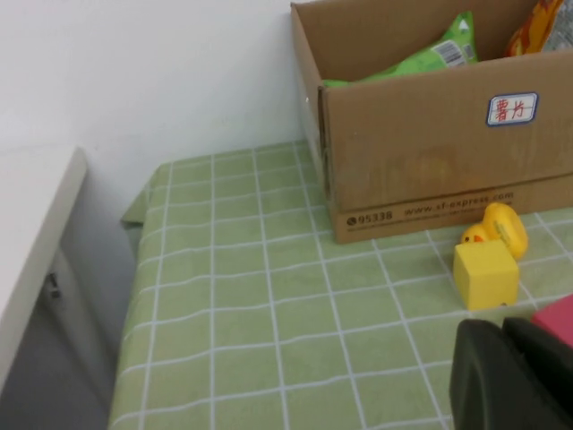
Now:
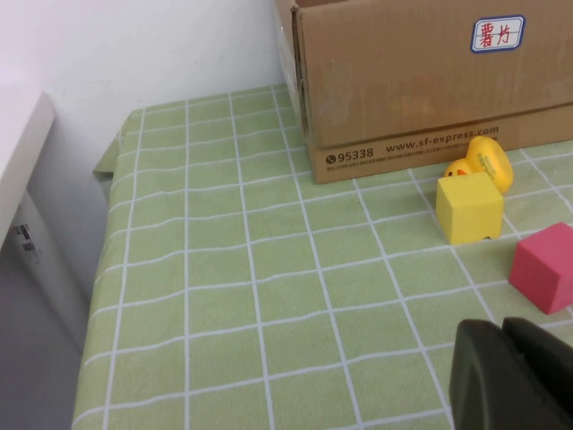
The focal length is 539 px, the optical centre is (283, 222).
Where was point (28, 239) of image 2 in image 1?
[55, 287]
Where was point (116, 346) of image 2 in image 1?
[146, 405]
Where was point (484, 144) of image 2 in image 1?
[500, 212]
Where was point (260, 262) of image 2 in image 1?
[282, 323]
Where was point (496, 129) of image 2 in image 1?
[511, 194]
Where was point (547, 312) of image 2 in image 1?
hidden
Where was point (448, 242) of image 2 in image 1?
[466, 307]
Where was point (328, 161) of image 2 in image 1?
[348, 223]
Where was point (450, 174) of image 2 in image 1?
[467, 239]
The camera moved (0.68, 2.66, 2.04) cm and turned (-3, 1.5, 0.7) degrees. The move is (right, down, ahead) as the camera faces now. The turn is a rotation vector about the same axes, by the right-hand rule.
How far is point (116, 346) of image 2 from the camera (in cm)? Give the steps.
In image 1: (146, 405)
Lens distortion: small
Corrected for the turn = (146, 405) rotated by (3, -1.5, -0.7) degrees = (135, 377)
Shift in y = 377 - 346 = 31 px
Pixels from centre = 377 - 222 = 155 px
Depth = (focal length * move down - pixels from centre * move ahead) / shift = (539 * 2.66 - 155 * 2.04) / 31 = (1433.74 - 316.2) / 31 = 1117.54 / 31 = 36.0 cm
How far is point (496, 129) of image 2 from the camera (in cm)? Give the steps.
In image 1: (511, 194)
Lens distortion: small
Corrected for the turn = (511, 194) rotated by (3, -1.5, -0.7) degrees = (495, 163)
Shift in y = 163 - 129 = 34 px
Pixels from centre = 163 - 222 = -59 px
Depth = (focal length * move down - pixels from centre * move ahead) / shift = (539 * 2.66 - (-59) * 2.04) / 34 = (1433.74 - (-120.36)) / 34 = 1554.1 / 34 = 45.7 cm
